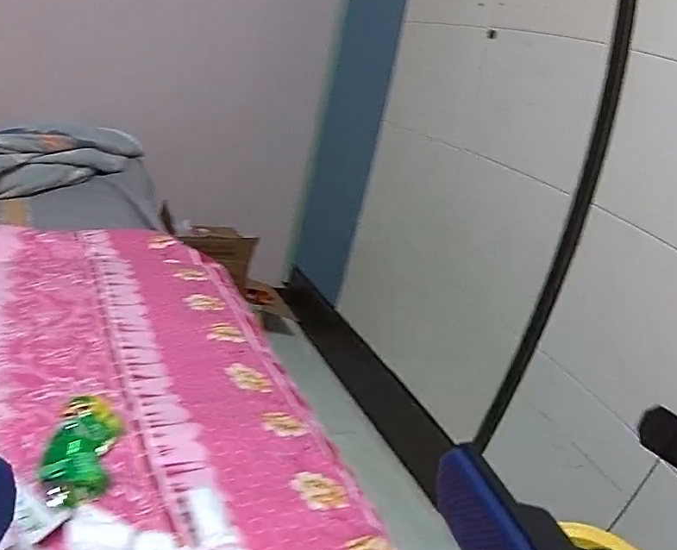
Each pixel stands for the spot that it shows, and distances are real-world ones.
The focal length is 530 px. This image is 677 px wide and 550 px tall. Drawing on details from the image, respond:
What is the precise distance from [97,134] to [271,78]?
64.7cm

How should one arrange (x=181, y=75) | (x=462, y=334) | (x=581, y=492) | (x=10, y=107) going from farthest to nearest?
(x=181, y=75), (x=10, y=107), (x=462, y=334), (x=581, y=492)

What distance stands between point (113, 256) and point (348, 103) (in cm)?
116.0

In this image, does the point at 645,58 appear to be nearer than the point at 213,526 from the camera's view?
No

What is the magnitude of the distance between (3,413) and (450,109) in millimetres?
1204

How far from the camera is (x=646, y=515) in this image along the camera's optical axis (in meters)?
0.763

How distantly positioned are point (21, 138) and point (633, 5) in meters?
1.376

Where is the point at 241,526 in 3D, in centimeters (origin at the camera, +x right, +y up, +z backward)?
(-6.8, -19.3, -37.0)

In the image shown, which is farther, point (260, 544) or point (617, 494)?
point (617, 494)

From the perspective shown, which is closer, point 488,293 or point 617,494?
point 617,494

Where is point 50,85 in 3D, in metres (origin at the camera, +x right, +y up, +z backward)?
(-0.874, 0.619, -1.414)

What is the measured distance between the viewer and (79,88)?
1.464 metres

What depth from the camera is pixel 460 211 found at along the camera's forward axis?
1264 millimetres

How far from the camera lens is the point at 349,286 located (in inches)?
67.00

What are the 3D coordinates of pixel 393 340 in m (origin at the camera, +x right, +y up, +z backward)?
(0.158, -0.182, -1.481)

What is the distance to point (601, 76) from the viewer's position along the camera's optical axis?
89.9cm

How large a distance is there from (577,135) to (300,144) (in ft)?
3.708

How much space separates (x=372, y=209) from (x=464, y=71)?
1.718ft

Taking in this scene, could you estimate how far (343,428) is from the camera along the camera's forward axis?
4.909ft

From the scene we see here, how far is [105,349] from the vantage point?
0.530 meters

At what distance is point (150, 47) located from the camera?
4.968 ft

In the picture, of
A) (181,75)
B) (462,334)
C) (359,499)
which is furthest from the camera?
(181,75)

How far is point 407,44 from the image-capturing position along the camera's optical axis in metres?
1.431
